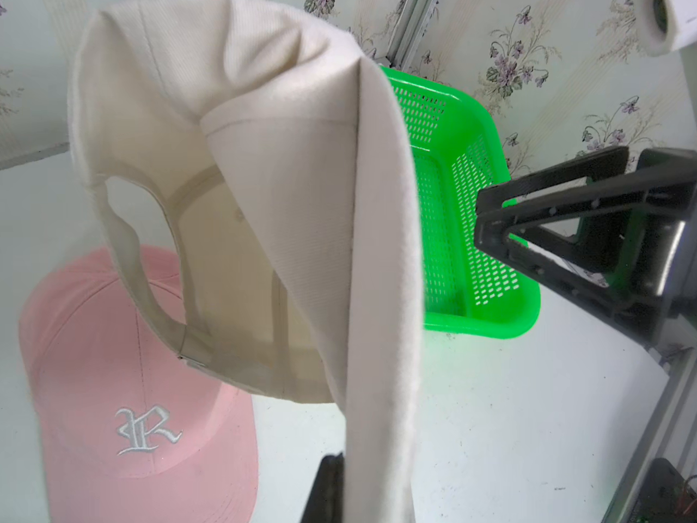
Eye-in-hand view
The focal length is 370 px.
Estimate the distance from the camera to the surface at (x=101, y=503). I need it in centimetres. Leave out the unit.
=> 28.5
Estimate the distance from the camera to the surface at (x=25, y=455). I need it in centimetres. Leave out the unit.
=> 31.2
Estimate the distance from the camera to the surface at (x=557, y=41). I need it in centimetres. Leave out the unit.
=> 57.6
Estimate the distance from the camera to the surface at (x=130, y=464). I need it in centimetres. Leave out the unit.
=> 28.2
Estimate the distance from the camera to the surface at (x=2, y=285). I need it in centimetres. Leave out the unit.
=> 36.4
